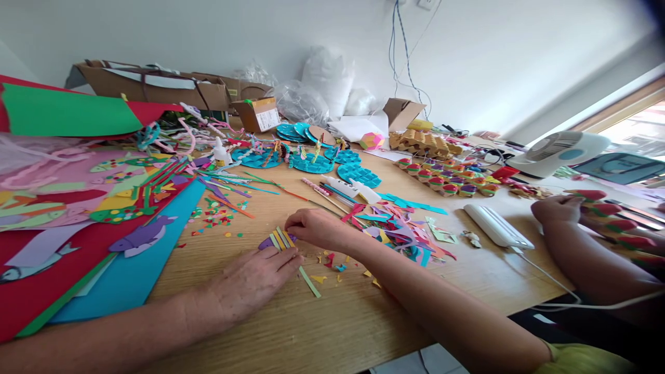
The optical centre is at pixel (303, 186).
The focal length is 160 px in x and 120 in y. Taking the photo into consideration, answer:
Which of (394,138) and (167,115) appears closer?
(167,115)

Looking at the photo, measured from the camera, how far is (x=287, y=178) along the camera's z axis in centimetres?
43.0

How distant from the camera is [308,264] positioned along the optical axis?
25.4 centimetres

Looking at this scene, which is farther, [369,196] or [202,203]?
[369,196]

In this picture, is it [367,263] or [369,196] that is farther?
[369,196]

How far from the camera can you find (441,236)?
0.357 m

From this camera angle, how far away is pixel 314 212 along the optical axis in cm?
23.8

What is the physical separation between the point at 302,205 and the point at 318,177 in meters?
0.140

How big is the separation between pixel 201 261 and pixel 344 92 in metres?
1.039

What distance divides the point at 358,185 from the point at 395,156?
0.416m

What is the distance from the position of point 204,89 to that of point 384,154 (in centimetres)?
70.8

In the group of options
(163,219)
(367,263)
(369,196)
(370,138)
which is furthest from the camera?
(370,138)

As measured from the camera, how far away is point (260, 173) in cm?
43.0

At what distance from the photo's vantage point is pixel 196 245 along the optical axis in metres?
0.250

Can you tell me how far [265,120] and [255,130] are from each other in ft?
0.201

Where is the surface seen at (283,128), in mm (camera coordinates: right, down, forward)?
(-81, -314, 666)

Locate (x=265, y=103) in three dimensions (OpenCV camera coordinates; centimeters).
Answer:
(-13.7, -39.1, 57.8)

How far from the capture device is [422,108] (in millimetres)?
1008

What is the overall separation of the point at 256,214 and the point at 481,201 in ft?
2.349

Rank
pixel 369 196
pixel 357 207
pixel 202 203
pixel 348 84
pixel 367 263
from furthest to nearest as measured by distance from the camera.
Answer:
pixel 348 84
pixel 369 196
pixel 357 207
pixel 202 203
pixel 367 263

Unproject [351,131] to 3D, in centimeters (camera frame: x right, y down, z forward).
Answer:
(22.0, -33.0, 74.2)

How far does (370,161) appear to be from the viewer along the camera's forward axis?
635 millimetres

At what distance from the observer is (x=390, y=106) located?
0.920 metres
